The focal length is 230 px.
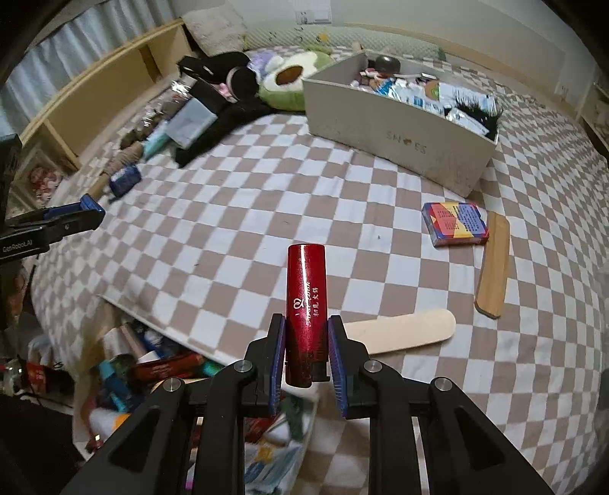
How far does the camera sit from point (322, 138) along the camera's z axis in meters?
0.385

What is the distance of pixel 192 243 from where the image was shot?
1.019 feet

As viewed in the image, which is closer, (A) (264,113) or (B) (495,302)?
(B) (495,302)

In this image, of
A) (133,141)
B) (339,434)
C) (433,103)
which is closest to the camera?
(339,434)

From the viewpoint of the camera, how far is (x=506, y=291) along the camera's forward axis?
8.63 inches

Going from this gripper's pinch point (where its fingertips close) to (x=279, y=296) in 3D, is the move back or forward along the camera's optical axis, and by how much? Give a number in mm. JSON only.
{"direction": "forward", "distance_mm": 130}

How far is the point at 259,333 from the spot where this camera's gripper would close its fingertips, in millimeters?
131

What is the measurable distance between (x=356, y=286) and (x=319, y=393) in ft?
0.394

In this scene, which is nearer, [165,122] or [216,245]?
[216,245]

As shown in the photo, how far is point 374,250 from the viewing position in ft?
0.893

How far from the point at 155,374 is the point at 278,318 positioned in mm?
175

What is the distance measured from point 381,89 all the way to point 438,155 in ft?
0.440

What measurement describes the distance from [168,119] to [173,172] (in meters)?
0.174

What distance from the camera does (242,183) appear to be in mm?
352

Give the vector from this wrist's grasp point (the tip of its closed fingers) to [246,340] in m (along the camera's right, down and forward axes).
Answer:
(-0.066, 0.049, 0.110)

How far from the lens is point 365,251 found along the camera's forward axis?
0.895 ft

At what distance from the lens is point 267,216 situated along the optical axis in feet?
1.026

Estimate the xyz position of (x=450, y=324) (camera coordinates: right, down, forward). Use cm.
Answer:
(15.0, 6.6, 20.6)

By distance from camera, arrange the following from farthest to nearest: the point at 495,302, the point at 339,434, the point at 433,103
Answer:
the point at 433,103 → the point at 495,302 → the point at 339,434

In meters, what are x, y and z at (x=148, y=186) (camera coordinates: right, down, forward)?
(-0.332, -0.157, 0.394)

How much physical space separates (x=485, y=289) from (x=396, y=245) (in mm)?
129

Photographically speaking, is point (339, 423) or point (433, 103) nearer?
point (339, 423)

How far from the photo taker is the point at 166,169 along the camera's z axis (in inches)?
16.39

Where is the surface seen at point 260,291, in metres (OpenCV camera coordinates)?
(-0.052, 0.034, 0.265)

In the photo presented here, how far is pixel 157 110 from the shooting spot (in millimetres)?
483

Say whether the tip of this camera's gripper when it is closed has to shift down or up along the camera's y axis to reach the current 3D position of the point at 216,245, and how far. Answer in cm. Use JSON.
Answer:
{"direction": "up", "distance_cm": 5.8}

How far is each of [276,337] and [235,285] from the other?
0.190 m
